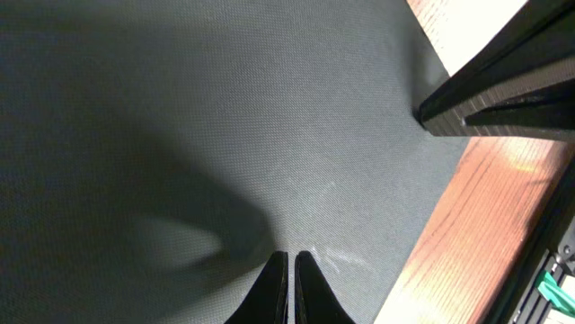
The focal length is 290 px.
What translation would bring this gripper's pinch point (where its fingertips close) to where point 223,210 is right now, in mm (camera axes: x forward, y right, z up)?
(6, -22, 17)

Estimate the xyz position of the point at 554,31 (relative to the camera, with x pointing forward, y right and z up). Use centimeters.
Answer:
(9.0, 8.2, 4.1)

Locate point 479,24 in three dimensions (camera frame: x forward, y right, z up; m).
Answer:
(0.272, 0.178, 0.130)

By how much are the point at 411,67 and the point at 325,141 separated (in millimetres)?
61

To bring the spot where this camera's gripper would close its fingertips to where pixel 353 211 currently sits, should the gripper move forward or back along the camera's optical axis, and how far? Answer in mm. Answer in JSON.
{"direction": "forward", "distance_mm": 30}

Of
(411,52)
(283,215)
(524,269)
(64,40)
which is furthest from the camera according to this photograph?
(524,269)

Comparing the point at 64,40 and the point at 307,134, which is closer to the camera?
the point at 64,40

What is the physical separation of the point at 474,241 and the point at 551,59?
0.847 ft

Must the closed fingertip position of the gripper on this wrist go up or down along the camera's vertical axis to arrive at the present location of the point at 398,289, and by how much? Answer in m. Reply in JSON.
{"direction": "down", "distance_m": 0.079}

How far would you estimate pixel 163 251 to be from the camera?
93mm

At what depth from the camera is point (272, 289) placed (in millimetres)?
68

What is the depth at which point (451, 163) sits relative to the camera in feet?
0.50

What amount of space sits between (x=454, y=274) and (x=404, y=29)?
253mm

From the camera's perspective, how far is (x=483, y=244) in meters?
0.30

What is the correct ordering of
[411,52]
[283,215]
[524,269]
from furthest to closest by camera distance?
[524,269], [411,52], [283,215]

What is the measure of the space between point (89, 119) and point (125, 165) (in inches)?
0.64

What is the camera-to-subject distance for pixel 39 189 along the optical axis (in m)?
0.08

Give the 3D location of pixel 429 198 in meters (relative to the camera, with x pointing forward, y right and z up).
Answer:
(0.147, 0.071, -0.018)

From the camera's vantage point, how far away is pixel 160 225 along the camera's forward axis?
0.303 feet

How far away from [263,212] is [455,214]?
243 millimetres

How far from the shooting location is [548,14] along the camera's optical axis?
0.308 ft

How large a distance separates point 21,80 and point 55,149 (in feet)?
0.06

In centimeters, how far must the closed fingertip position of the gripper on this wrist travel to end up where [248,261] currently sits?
1.7

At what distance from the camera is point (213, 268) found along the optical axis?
0.10 m

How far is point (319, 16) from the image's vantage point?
119mm

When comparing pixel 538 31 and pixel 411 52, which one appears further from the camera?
pixel 411 52

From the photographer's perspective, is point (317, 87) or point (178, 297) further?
point (317, 87)
